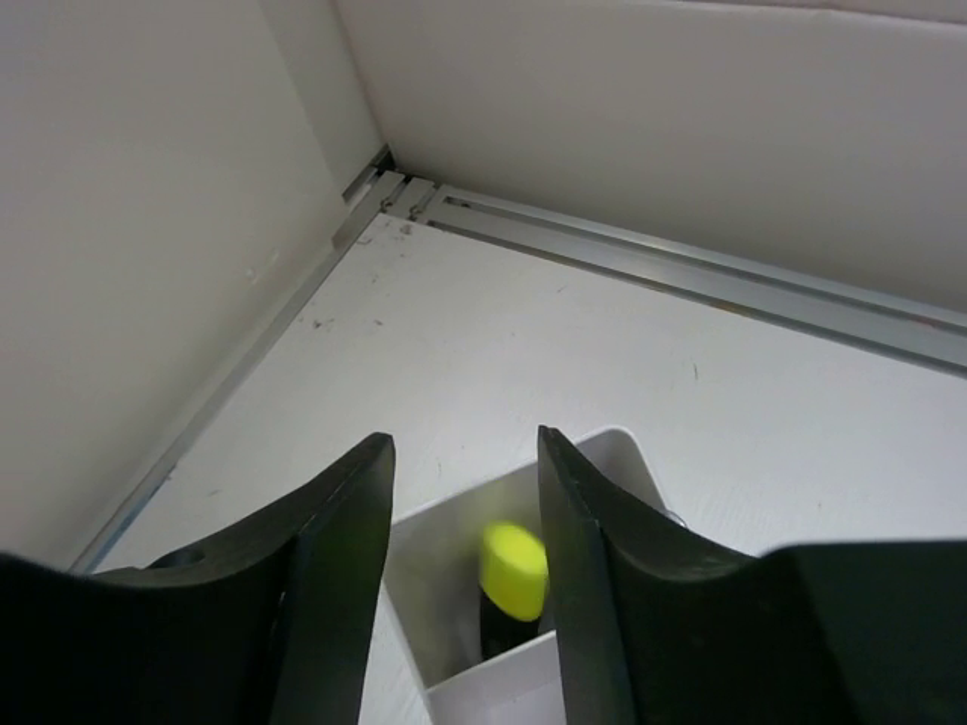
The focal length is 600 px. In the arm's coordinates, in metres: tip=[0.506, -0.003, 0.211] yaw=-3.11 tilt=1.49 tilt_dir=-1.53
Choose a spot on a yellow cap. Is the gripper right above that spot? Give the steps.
Yellow cap: at (511, 552)
Going straight down, the gripper lands at: (510, 539)
Error right in the picture ≈ 0.000 m
Error up in the picture ≈ -0.004 m
Picture right, in the arm's axes = (cos(yaw), sin(yaw)) = (cos(-3.11), sin(-3.11)) = (-1.000, -0.032)
Picture up, in the arm's axes = (-sin(yaw), cos(yaw)) = (0.032, -1.000)
Move = error right · picture right + error up · picture up = 0.000 · (-1.000, -0.032) + (-0.004) · (0.032, -1.000) = (0.000, 0.004) m
Goal = tip + move = (0.506, -0.003) + (0.000, 0.004) = (0.506, 0.001) m
Distance to move = √(0.000² + 0.004²) = 0.004 m
Lined up (within 0.02 m)? 0.004 < 0.02, so yes
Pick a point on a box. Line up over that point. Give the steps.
Box: at (431, 565)
Going straight down, the gripper lands at: (510, 539)
Error right in the picture ≈ -0.028 m
Error up in the picture ≈ -0.006 m
Picture right, in the arm's axes = (cos(yaw), sin(yaw)) = (cos(-3.11), sin(-3.11)) = (-1.000, -0.032)
Picture up, in the arm's axes = (-sin(yaw), cos(yaw)) = (0.032, -1.000)
Move = error right · picture right + error up · picture up = -0.028 · (-1.000, -0.032) + (-0.006) · (0.032, -1.000) = (0.028, 0.007) m
Goal = tip + move = (0.506, -0.003) + (0.028, 0.007) = (0.534, 0.004) m
Distance to move = √(0.028² + 0.007²) = 0.029 m
Lined up before the move (within 0.02 m)? 0.029 ≥ 0.02, so no
